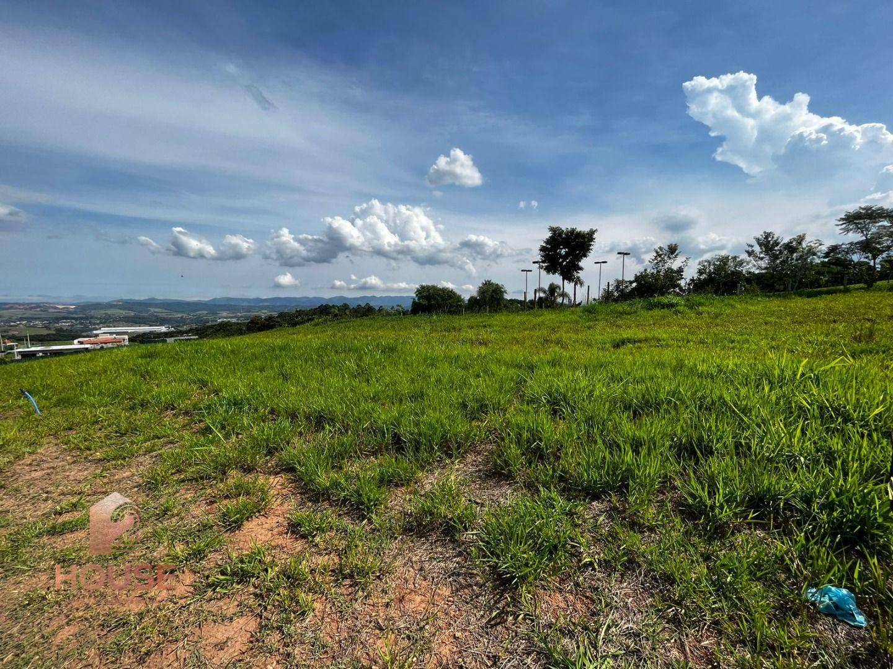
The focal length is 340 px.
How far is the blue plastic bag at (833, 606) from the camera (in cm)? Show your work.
Edges: (806, 594), (866, 620)
Actual span ≈ 31.0 cm
Span in the image = √((866 - 806)² + (620 - 594)²) = 65 px
Distance from the camera = focal length × actual span / span in the image = 340 × 31.0 / 65 = 162.2 cm
